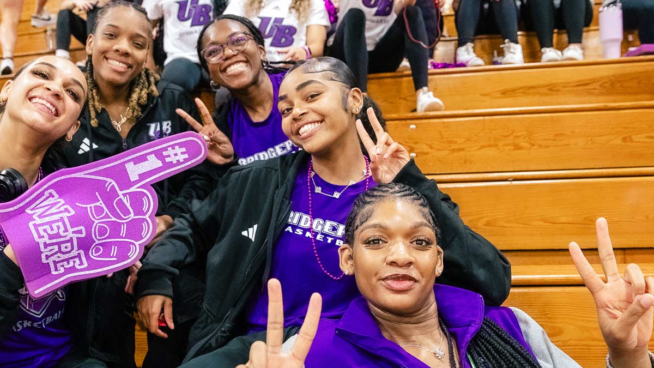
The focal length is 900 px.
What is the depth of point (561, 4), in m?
3.58
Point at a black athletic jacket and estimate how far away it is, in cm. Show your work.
Position in the image: (272, 213)
Opposite edges: (145, 257), (490, 242)
Size in pixels = sqrt((490 - 145)**2 + (257 - 242)**2) = 345 px
Real size ~ 76.5 cm
Depth = focal length * real size / size in pixels = 900 * 76.5 / 345 = 199.6 cm
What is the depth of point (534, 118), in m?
2.75
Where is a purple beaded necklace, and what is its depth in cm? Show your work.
Position in the image: (312, 217)
Opposite edges: (318, 266), (363, 156)
Size in pixels = sqrt((363 - 318)**2 + (266 - 156)**2) = 119 px
Real size ~ 27.3 cm
Depth = focal length * real size / size in pixels = 900 * 27.3 / 119 = 206.5 cm
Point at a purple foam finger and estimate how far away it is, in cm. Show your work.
Position in the image: (92, 214)
Opposite edges: (18, 261), (204, 142)
Size in pixels = sqrt((204 - 18)**2 + (261 - 142)**2) = 221 px
Real size ~ 44.3 cm
Depth = focal length * real size / size in pixels = 900 * 44.3 / 221 = 180.4 cm
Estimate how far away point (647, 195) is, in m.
2.44
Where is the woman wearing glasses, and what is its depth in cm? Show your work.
Position in the image: (243, 89)
Opposite edges: (226, 14), (253, 160)
Size in pixels = sqrt((253 - 226)**2 + (160 - 14)**2) = 148 px
Real size ~ 41.4 cm
Depth = focal length * real size / size in pixels = 900 * 41.4 / 148 = 251.8 cm
